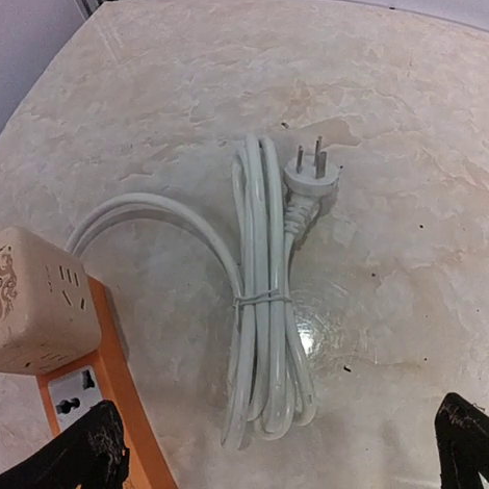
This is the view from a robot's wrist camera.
(1) If the picture were reflected across its vertical centre line, is the beige cube socket then to the right or left of the orange power strip?
a) right
b) left
Solution: a
(2) In a left-to-right mirrored copy of this picture, which half holds the beige cube socket: right or left?
a) right
b) left
Solution: a
(3) Fill the blank with left or right so the sentence is incorrect for the camera view: 'The gripper is not to the ___ of the orange power strip.'
a) left
b) right
Solution: b
(4) If your eyes travel down the frame, which of the orange power strip or the beige cube socket is the final one they meet?
a) the beige cube socket
b) the orange power strip
Solution: b
